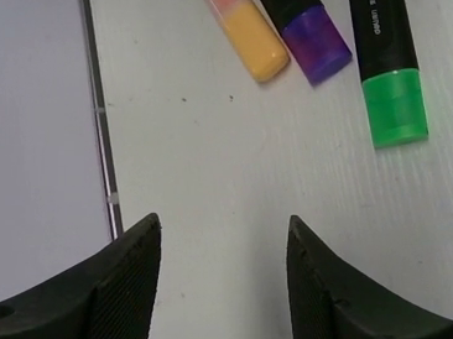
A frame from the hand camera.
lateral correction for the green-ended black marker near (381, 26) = right
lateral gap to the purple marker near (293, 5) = 3.2 centimeters to the right
